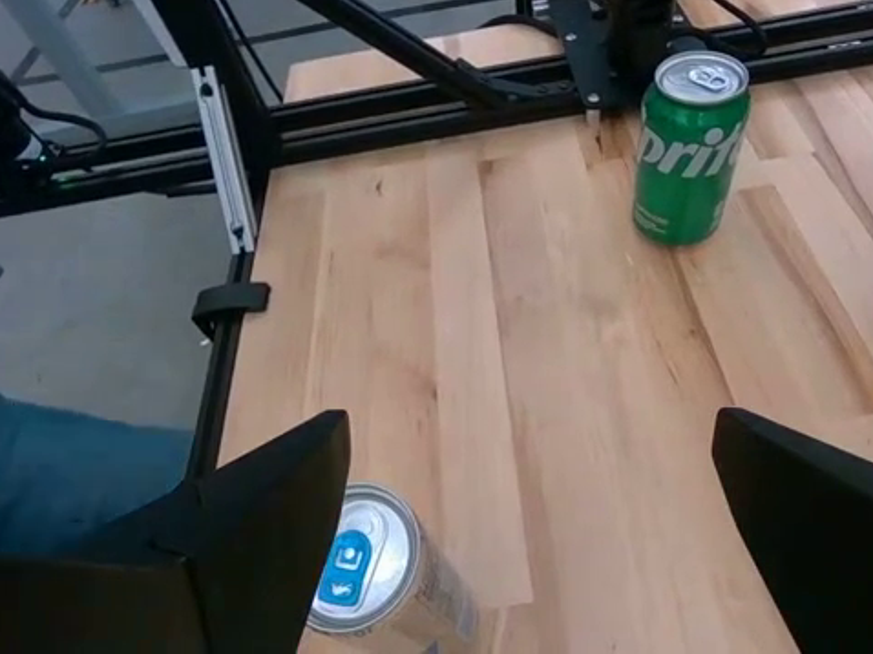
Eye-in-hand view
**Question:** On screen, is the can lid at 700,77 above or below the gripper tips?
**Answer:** In the image, the can lid at 700,77 is above the gripper tips.

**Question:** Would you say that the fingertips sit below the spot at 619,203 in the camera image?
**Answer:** Yes.

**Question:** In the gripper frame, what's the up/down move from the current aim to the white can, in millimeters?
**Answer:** Roughly 100 millimeters down.

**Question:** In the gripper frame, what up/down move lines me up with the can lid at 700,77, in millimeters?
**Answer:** You'd move 73 millimeters up.

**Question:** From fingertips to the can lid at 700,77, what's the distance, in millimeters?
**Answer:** The can lid at 700,77 is 325 millimeters away.

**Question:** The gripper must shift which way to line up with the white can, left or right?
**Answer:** Easy: left.

